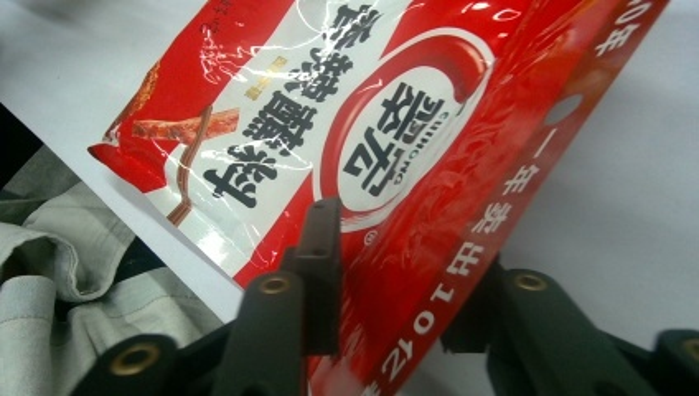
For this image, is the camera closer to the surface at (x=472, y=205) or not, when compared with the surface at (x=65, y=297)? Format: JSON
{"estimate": true}
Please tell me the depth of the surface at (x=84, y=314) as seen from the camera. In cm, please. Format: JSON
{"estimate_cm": 20.5}
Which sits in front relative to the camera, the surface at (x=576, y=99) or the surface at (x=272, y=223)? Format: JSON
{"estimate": "surface at (x=576, y=99)"}
